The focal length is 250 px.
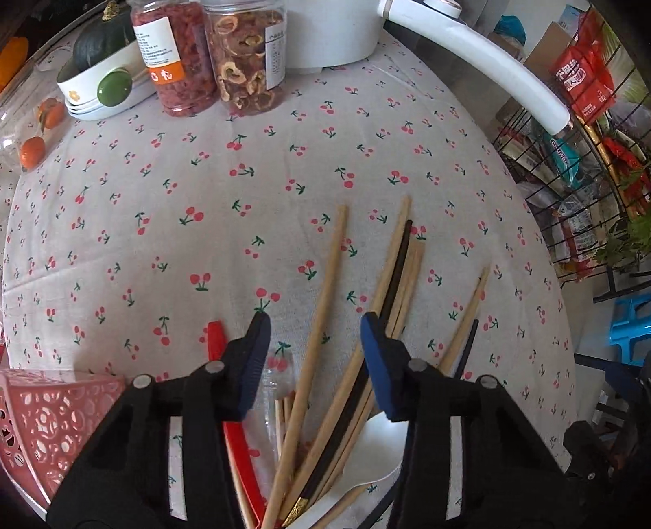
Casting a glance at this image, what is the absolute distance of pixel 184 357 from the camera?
0.13 meters

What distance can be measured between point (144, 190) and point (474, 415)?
0.743 feet

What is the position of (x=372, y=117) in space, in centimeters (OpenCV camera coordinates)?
(5.2, -12.3, 19.4)

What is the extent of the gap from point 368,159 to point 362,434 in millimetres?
191

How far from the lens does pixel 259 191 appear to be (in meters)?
0.16

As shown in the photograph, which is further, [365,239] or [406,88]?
[406,88]

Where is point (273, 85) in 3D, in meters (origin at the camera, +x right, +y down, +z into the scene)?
(-0.032, -0.133, 0.161)

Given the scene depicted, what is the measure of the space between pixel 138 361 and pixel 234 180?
139 millimetres

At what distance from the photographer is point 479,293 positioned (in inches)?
6.09

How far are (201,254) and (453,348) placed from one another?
17.5 centimetres

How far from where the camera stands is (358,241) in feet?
0.52

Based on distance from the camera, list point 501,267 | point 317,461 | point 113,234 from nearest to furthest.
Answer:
point 317,461
point 113,234
point 501,267

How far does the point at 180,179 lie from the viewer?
0.16 metres

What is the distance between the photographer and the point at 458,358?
14.1 cm

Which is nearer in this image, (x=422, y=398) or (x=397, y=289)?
(x=422, y=398)

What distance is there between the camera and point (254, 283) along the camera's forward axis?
144mm

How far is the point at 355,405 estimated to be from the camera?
124 mm
